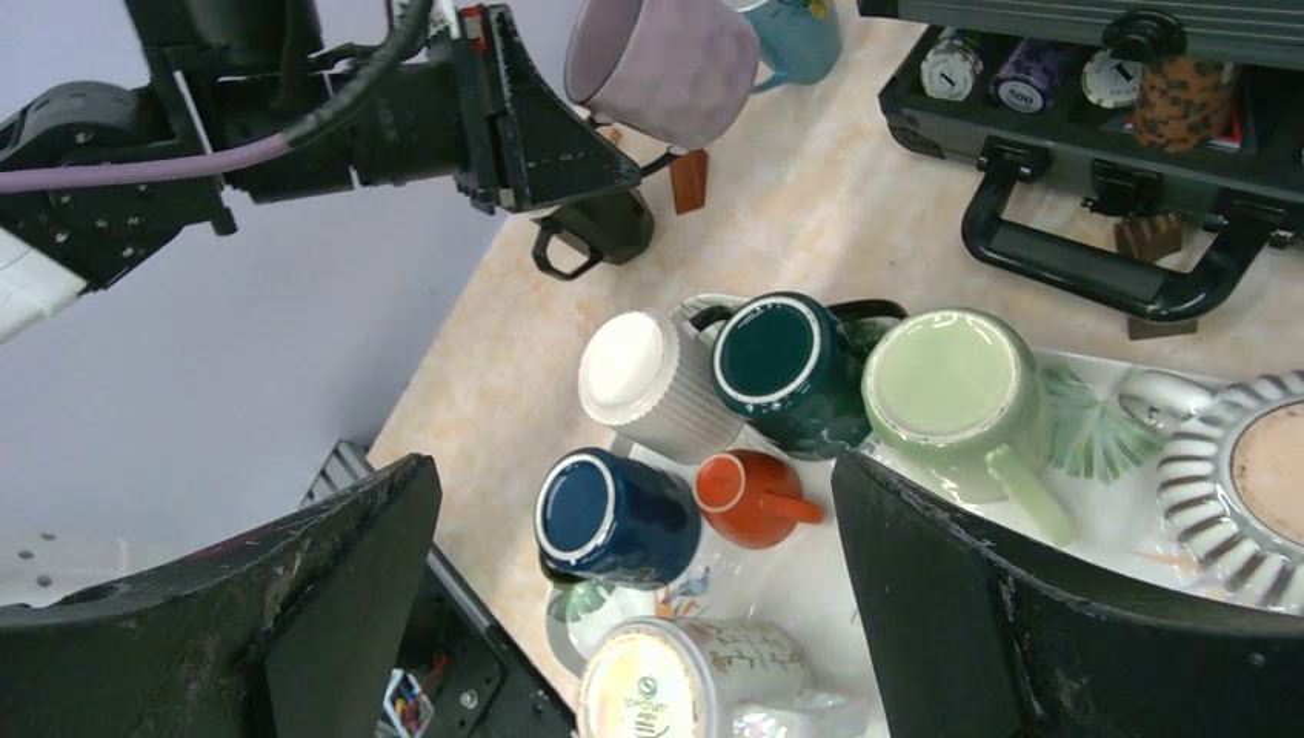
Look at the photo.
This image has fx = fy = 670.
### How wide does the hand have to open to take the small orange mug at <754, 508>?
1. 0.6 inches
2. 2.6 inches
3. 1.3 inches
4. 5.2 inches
2

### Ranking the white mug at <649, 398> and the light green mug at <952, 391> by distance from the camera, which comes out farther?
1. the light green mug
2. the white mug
2

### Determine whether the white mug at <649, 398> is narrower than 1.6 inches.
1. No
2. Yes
1

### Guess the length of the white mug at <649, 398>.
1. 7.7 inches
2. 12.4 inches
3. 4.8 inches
3

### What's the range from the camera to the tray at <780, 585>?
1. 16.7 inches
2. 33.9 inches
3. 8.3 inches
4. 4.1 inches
1

